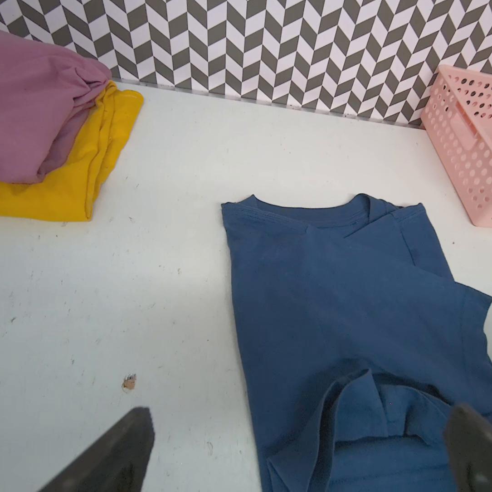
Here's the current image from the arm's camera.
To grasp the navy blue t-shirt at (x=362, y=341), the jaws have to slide right.
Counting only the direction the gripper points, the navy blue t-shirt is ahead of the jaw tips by 6 inches.
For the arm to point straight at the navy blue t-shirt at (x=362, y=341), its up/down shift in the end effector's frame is 5 inches down.
